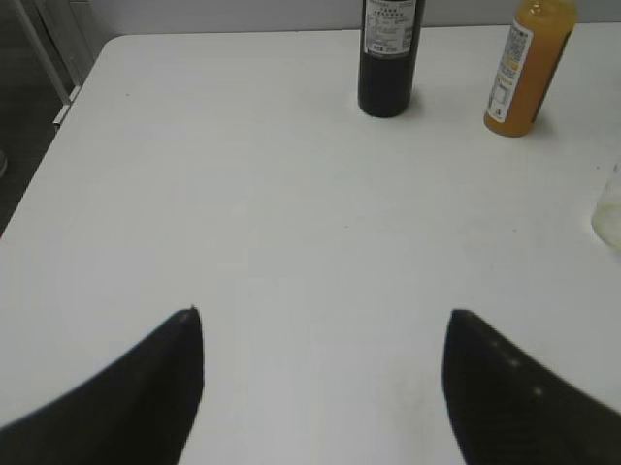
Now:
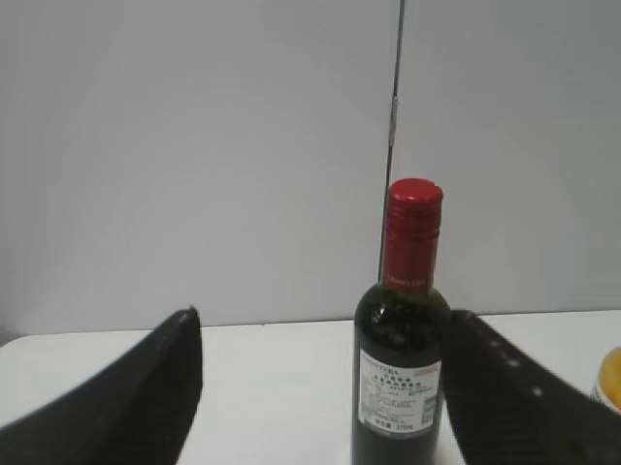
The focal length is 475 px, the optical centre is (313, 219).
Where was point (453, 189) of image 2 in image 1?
out of view
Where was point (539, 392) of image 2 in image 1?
on the gripper
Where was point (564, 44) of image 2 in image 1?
out of view
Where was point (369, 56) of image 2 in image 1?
out of view
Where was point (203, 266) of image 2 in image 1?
out of view
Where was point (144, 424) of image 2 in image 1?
on the gripper
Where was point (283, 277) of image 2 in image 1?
out of view
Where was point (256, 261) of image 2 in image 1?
out of view
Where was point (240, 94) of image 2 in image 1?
out of view
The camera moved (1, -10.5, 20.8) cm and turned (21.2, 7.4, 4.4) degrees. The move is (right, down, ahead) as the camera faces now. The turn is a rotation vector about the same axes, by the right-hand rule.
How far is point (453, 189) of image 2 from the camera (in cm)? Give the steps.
Match in image 1: out of view, so can't triangulate
Estimated depth ~ 43.5 cm
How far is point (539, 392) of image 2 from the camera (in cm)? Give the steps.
Match in image 1: it moves with the camera, so can't triangulate
Estimated depth ~ 8.0 cm
